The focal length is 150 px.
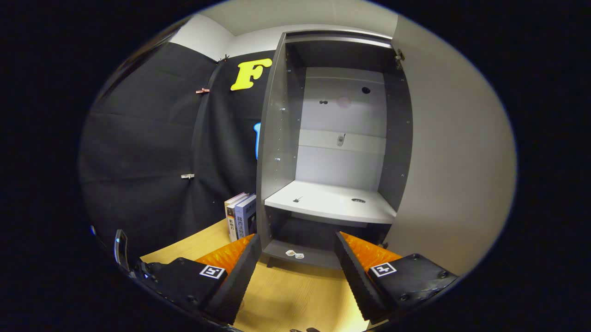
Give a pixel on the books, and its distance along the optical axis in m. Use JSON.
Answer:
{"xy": [243, 214], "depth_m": 0.421}

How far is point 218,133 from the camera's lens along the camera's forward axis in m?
0.776

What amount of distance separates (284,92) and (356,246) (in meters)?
0.434

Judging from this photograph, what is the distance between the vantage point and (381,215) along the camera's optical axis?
0.306 m

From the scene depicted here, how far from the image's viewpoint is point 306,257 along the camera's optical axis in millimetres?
371

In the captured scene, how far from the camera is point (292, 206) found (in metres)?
0.350

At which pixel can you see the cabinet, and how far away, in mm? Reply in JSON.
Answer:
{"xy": [341, 139], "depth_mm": 538}

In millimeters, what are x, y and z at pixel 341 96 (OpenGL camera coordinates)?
(184, 336, -513)

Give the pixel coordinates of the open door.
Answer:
[453,152]

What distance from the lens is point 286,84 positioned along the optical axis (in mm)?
378

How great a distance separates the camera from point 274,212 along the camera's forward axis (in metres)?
0.449

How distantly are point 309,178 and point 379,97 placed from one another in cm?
48.8

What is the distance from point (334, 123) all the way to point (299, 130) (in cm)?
14.2

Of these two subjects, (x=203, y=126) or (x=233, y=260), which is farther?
(x=203, y=126)

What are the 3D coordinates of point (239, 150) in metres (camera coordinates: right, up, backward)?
(-0.320, 0.122, -0.784)

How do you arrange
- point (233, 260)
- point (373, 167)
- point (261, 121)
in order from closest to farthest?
point (233, 260)
point (261, 121)
point (373, 167)

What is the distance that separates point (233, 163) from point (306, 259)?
668mm

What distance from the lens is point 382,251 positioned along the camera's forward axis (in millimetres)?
90

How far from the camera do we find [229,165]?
0.786m

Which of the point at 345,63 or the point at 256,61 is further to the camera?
the point at 256,61
